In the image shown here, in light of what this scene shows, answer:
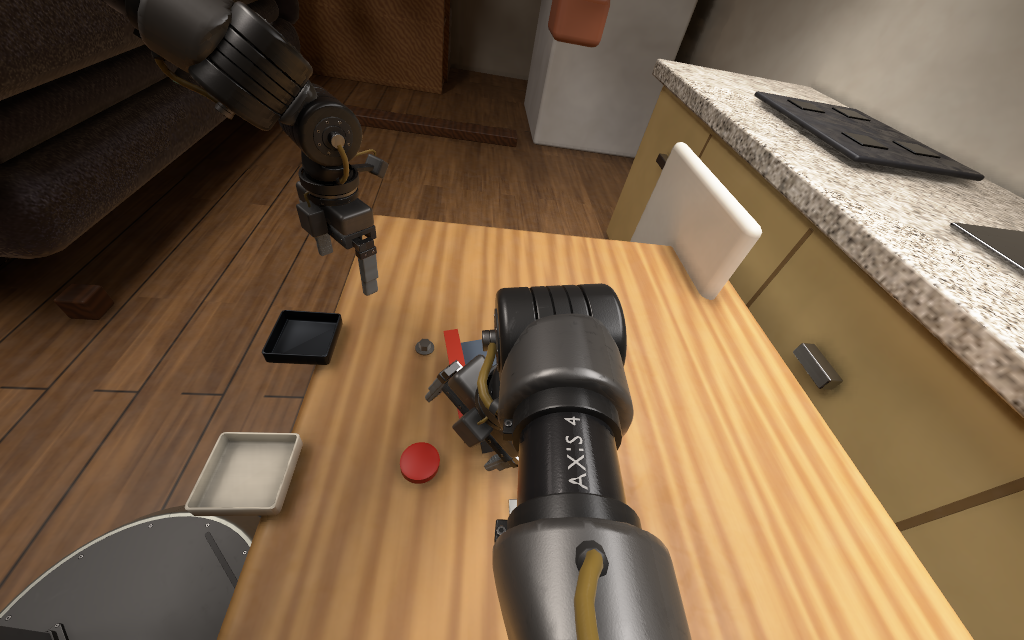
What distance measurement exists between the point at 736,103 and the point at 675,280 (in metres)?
1.014

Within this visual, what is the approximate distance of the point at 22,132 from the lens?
122.0 centimetres

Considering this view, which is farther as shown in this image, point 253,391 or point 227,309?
point 227,309

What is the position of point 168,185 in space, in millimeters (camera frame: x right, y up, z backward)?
(-1877, 735, -2099)

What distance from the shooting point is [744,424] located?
65.8 centimetres

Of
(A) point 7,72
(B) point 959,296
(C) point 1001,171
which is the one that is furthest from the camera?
(C) point 1001,171

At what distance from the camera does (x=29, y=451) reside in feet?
3.687

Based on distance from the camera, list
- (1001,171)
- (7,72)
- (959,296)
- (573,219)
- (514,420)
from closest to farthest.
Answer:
(514,420), (959,296), (7,72), (1001,171), (573,219)

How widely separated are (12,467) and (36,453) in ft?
0.168

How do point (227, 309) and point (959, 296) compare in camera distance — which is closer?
point (959, 296)

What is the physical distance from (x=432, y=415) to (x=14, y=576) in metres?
1.247

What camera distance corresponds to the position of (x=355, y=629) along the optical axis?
0.397 m

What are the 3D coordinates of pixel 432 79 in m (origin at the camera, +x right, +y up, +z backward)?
(-0.766, 2.318, -3.704)

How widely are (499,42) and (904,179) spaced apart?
4428 mm

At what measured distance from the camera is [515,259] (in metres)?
0.877

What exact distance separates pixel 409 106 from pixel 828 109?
3119 millimetres

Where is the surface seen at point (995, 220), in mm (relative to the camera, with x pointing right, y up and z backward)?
(1275, 262, -1014)

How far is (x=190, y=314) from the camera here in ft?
5.063

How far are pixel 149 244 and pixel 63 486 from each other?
3.766 feet

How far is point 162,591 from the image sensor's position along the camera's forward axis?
77.0 centimetres

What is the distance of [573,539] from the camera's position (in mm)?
136

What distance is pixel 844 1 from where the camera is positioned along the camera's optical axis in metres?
1.825

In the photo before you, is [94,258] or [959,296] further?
[94,258]
